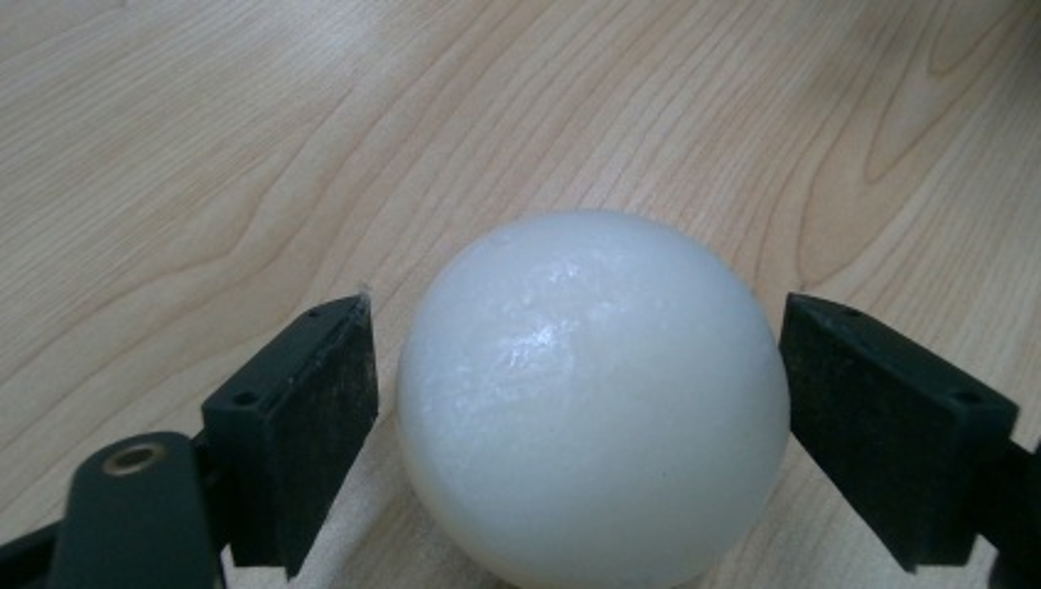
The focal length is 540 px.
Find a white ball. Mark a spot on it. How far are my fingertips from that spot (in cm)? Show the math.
Where the fingertips would meet: pixel (566, 330), depth ≈ 11.4 cm
White ball: pixel (595, 386), depth ≈ 7.9 cm
Ahead = object depth - fingertip depth = 7.9 - 11.4 = -3.5 cm
Right of the fingertips ≈ 0.2 cm
Down from the fingertips ≈ 0.6 cm
Total distance = sqrt(ahead^2 + right^2 + down^2) = sqrt((-3.5)^2 + 0.2^2 + 0.6^2) = 3.6 cm
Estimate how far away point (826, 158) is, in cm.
14.4
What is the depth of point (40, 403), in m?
0.115
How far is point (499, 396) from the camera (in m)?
0.080
